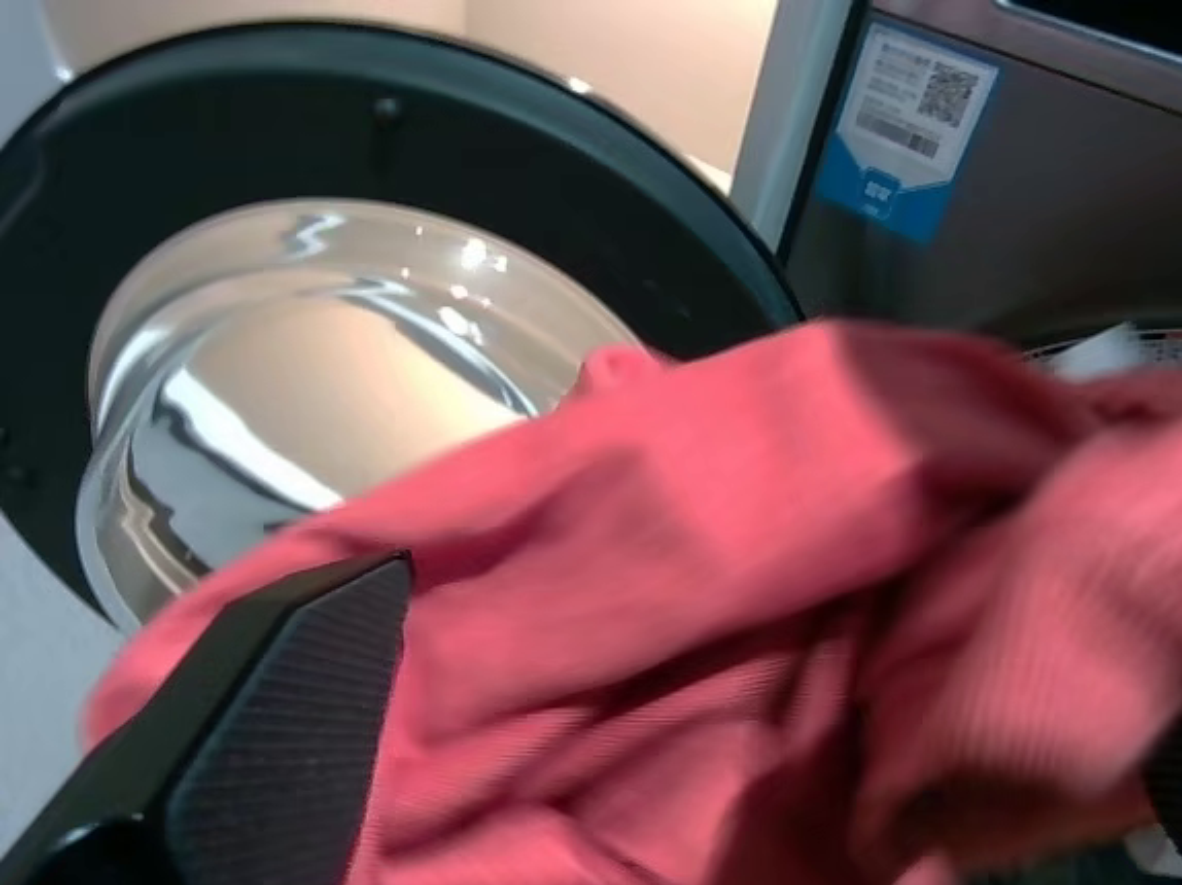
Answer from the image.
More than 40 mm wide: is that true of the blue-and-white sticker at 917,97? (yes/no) yes
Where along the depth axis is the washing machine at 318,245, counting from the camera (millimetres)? 312 mm
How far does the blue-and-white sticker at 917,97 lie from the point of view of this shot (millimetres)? 327 mm
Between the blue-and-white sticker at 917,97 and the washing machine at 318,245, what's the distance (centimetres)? 24.8 cm
